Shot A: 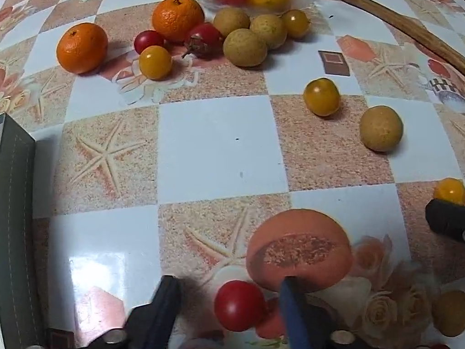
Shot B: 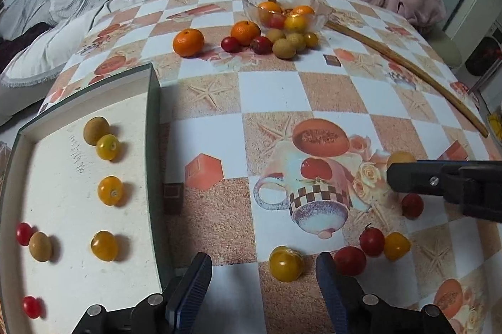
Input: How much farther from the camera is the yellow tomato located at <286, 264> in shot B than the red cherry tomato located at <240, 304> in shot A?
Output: 2.4 centimeters
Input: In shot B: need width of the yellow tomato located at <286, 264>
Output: roughly 2.4 centimeters
